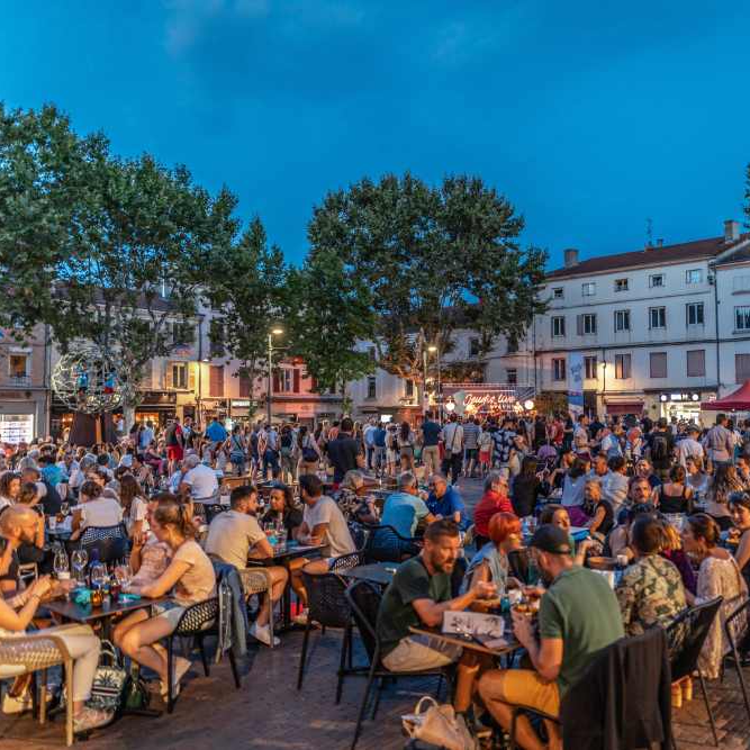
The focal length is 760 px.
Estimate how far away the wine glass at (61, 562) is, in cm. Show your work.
Opposite edges: (59, 548), (63, 579)
Actual span ≈ 24.9 cm
Span in pixels = √((63 − 59)² + (579 − 548)²) = 31 px
Distance = focal length × actual span / span in pixels = 760 × 24.9 / 31 = 610.5 cm
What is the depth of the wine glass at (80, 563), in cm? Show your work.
Opposite edges: (80, 549), (80, 582)
Actual span ≈ 24.3 cm
Span in pixels = 582 − 549 = 33 px
Distance = focal length × actual span / span in pixels = 760 × 24.3 / 33 = 559.6 cm
